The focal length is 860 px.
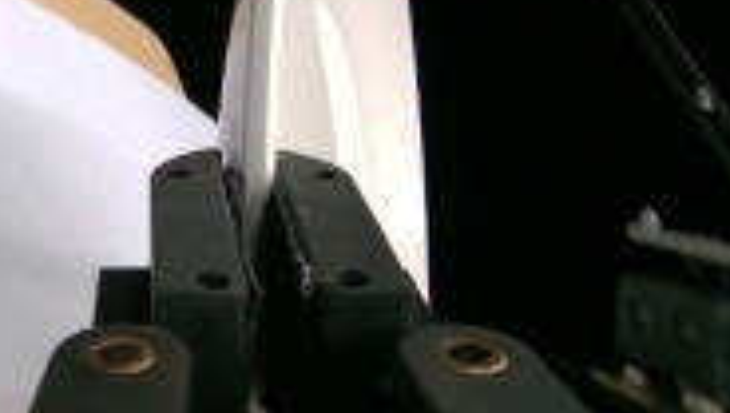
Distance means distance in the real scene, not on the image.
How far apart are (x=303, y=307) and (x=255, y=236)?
2.1cm

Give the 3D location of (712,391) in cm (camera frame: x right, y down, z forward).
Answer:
(10.4, 5.7, 29.0)

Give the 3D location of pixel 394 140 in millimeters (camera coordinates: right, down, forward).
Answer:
(7, -18, 239)

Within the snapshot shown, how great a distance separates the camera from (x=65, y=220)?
35.9 cm

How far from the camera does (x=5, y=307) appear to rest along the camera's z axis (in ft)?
0.950

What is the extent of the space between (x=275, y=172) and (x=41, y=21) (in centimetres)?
37.2

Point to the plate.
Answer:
[327, 49]

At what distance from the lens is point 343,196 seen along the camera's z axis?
10.4 cm

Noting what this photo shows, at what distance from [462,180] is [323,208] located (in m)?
1.220

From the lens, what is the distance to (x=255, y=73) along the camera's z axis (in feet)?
0.346

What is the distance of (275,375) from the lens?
9.5 cm

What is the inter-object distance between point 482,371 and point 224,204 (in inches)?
1.60

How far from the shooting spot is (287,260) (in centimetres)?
9.4

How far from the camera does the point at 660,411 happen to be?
0.302 meters

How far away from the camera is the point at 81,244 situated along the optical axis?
36.2 centimetres
